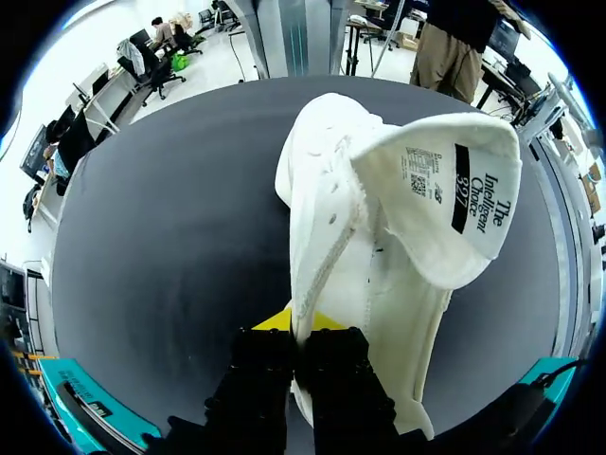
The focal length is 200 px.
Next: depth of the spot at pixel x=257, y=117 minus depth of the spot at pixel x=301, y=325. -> Estimated 19.5cm.
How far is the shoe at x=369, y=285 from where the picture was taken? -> I'd say 16.6cm.
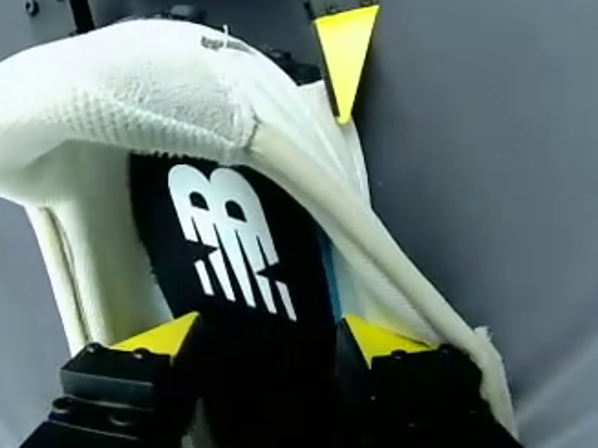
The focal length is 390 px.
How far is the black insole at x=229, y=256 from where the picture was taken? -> I'd say 10.9cm.
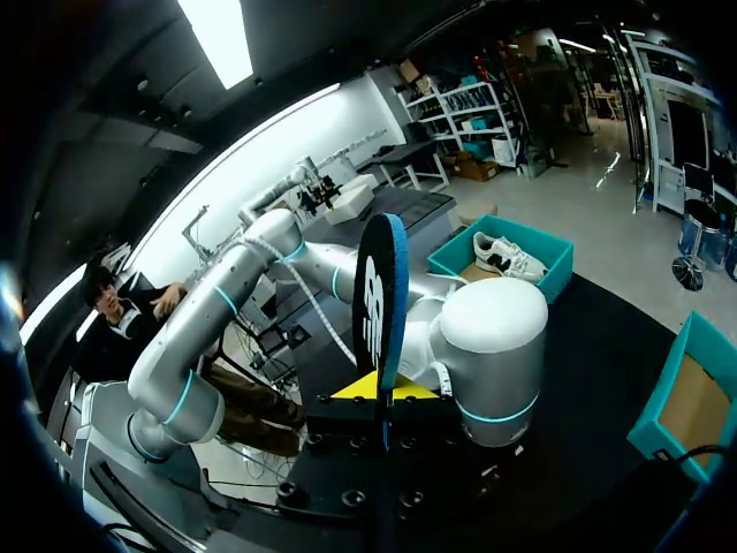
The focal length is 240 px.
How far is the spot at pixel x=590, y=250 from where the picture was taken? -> I'd say 146.4cm.
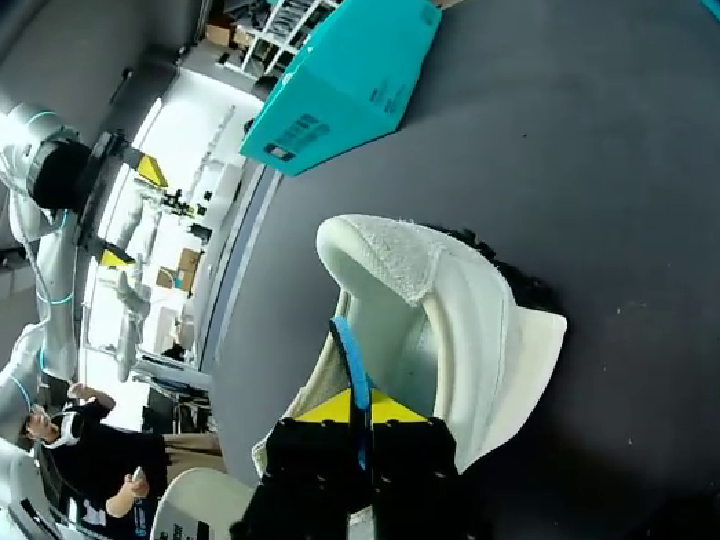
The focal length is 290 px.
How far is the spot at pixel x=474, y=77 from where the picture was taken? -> I'd say 23.7cm.
